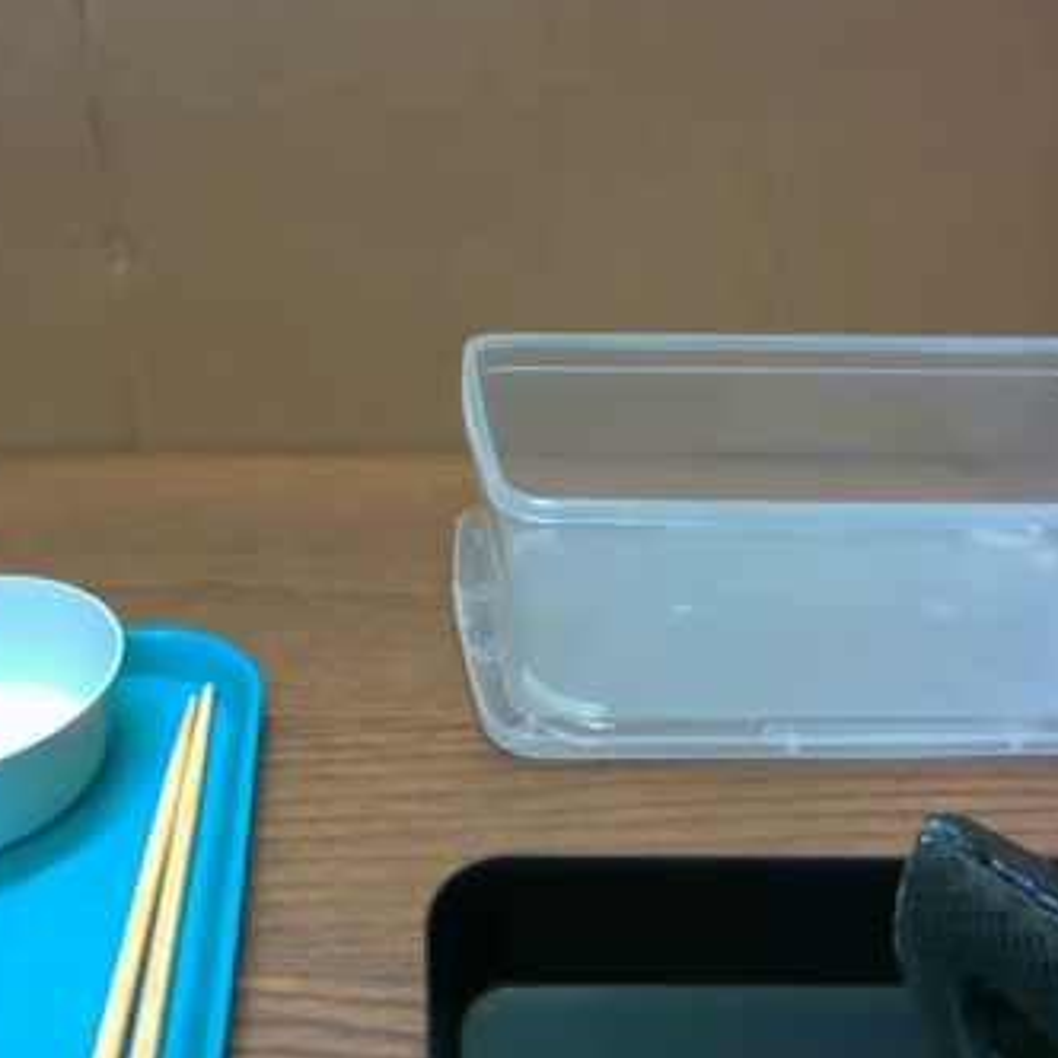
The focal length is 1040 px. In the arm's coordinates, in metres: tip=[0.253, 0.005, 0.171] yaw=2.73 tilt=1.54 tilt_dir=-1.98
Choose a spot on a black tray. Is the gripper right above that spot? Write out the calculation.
Black tray: pixel (607, 957)
Spot straight below the gripper: below the picture
Gap right in the picture ~ 0.057 m
Gap up in the picture ~ 0.131 m
Picture right, in the arm's axes = (cos(yaw), sin(yaw)) = (cos(2.73), sin(2.73)) = (-0.916, 0.400)
Picture up, in the arm's axes = (-sin(yaw), cos(yaw)) = (-0.400, -0.916)
Move = gap right * picture right + gap up * picture up = 0.057 * (-0.916, 0.400) + 0.131 * (-0.400, -0.916) = (-0.105, -0.097) m
Goal = tip + move = (0.253, 0.005) + (-0.105, -0.097) = (0.148, -0.092) m
Length of the move = sqrt((-0.105)**2 + (-0.097)**2) = 0.143 m
Lined up (within 0.02 m)? 0.143 >= 0.02, so no
